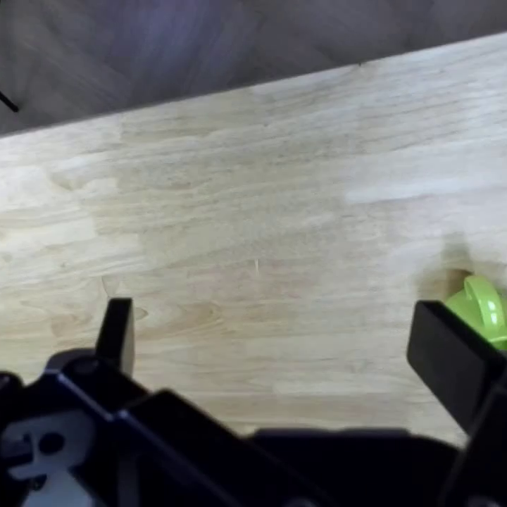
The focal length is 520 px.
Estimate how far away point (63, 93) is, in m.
1.462
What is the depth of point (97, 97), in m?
1.444
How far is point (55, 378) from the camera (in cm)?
11.4
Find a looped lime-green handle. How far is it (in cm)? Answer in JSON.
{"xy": [480, 289], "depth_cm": 48.7}
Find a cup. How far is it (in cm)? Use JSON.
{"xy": [493, 314], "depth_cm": 47.6}
